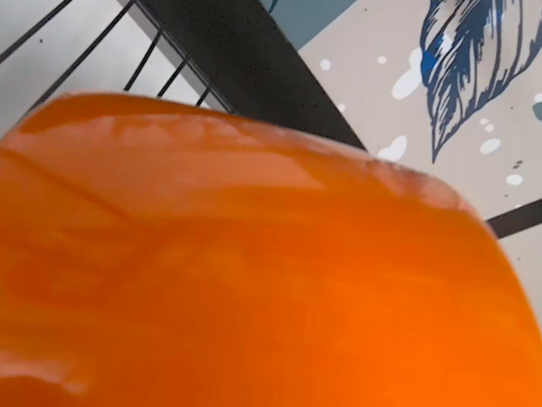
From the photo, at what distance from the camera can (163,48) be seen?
0.269 metres

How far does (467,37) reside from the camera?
1.306ft

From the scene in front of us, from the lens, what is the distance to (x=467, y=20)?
1.285ft

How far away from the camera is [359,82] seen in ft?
1.409

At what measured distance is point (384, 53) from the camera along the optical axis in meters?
0.414

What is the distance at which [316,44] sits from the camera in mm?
416
